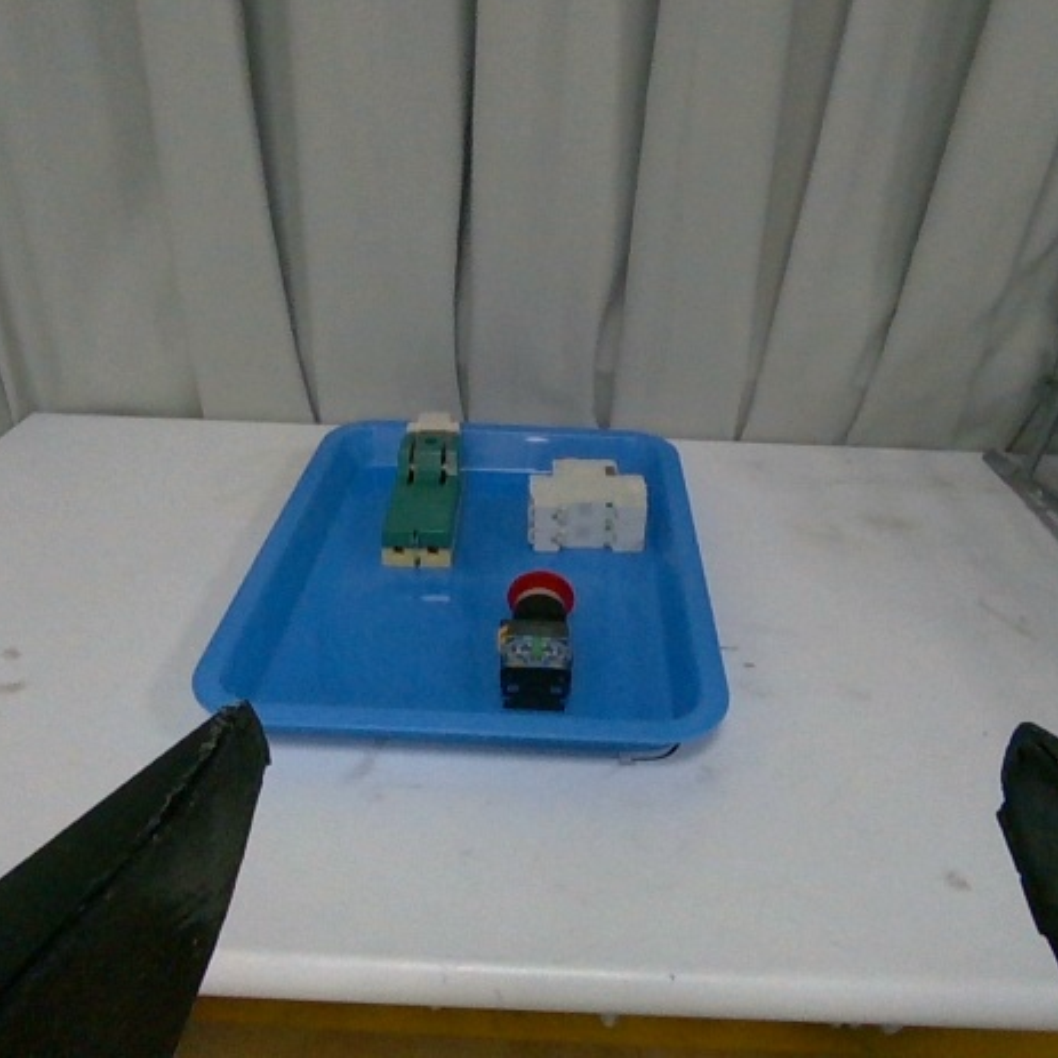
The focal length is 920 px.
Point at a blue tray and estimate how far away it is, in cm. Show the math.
Pixel: (346, 645)
Endpoints: (251, 572), (707, 596)
Size in pixels = √((707 − 251)² + (596 − 572)²) = 457 px
True size ≈ 26.0 cm
Depth = focal length × true size ÷ size in pixels = 920 × 26.0 ÷ 457 = 52.3 cm
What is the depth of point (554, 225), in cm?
64.9
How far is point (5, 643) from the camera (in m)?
0.510
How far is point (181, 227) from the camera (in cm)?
64.8
